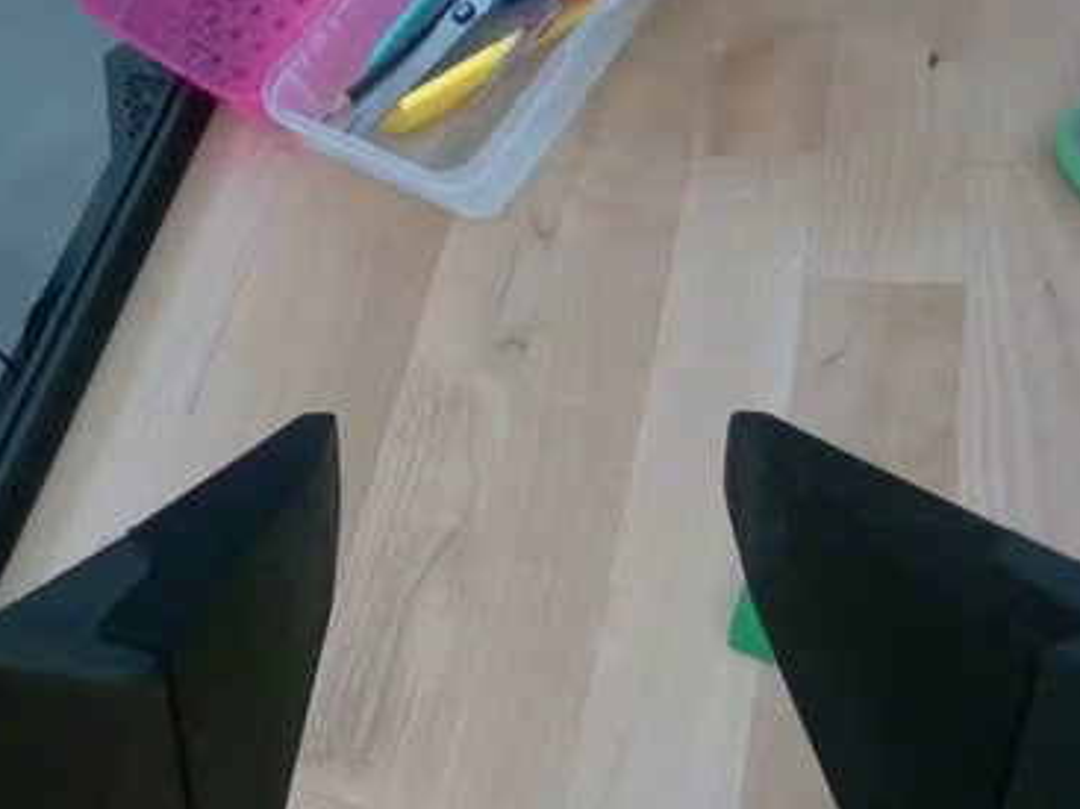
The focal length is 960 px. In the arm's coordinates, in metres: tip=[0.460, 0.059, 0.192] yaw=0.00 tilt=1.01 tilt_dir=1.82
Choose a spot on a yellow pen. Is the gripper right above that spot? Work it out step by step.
Yellow pen: pixel (460, 80)
Going straight down, the gripper lands at: (756, 749)
Error right in the picture ~ -0.072 m
Error up in the picture ~ 0.264 m
Picture right, in the arm's axes = (cos(yaw), sin(yaw)) = (cos(0.00), sin(0.00)) = (1.000, 0.000)
Picture up, in the arm's axes = (-sin(yaw), cos(yaw)) = (0.000, 1.000)
Move = error right * picture right + error up * picture up = -0.072 * (1.000, 0.000) + 0.264 * (0.000, 1.000) = (-0.072, 0.264) m
Goal = tip + move = (0.460, 0.059) + (-0.072, 0.264) = (0.388, 0.323) m
Distance to move = sqrt((-0.072)**2 + 0.264**2) = 0.274 m
Lined up (within 0.02 m)? 0.274 >= 0.02, so no
